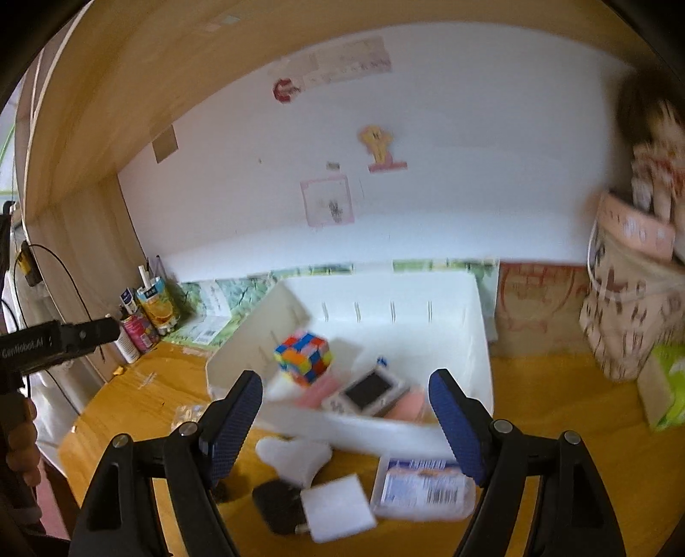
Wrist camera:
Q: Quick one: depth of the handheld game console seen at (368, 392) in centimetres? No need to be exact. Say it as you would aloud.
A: Twenty-nine centimetres
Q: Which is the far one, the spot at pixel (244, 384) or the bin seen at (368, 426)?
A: The bin seen at (368, 426)
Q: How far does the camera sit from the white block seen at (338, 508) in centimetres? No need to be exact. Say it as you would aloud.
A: Eighteen centimetres
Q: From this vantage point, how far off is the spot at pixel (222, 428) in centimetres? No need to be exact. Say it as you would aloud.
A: Seven centimetres
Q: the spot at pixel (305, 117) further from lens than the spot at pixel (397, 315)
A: No
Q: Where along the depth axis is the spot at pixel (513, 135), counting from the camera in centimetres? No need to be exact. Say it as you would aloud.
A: Twenty-two centimetres
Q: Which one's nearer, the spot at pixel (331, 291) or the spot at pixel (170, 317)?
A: The spot at pixel (331, 291)
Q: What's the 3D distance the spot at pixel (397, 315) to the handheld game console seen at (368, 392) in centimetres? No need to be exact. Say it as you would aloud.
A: Sixteen centimetres
